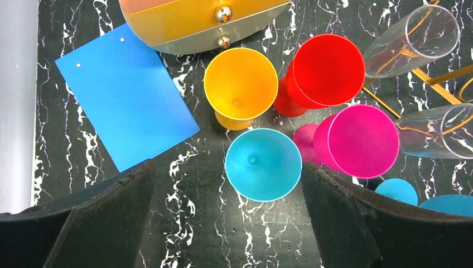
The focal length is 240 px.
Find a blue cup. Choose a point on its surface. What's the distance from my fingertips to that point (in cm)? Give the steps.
Where the fingertips would meet: at (228, 165), depth ≈ 14.9 cm
Blue cup: at (395, 188), depth ≈ 39.1 cm
Ahead = object depth − fingertip depth = 39.1 − 14.9 = 24.2 cm
Right of the fingertips ≈ 27.0 cm
Down from the fingertips ≈ 6.8 cm
Distance = √(ahead² + right² + down²) = √(24.2² + 27.0² + 6.8²) = 36.9 cm
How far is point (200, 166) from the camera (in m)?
0.43
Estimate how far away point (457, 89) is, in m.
0.44
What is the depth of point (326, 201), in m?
0.11
